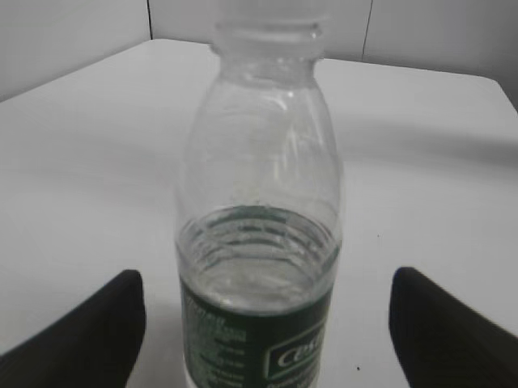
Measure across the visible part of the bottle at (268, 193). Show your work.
Real size ≈ 13.8 cm
Edge pixels: (176, 193), (340, 193)
Size in pixels = 340 − 176 = 164 px
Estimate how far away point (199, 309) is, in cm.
13.4
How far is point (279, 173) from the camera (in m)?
0.359
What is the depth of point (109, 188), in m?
0.338
